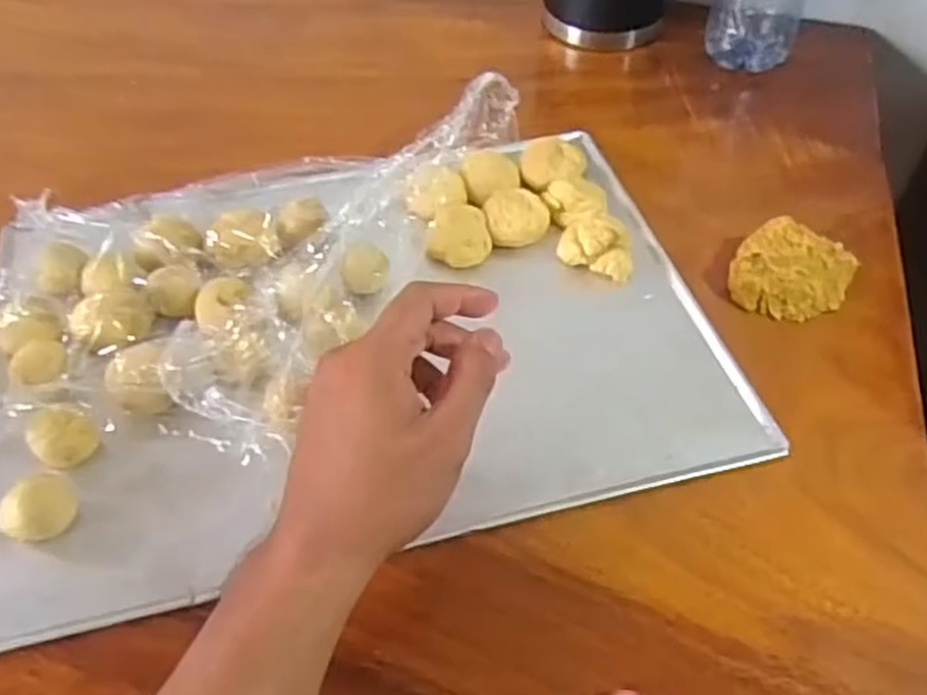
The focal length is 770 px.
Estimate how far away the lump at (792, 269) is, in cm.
52.0
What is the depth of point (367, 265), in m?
0.498
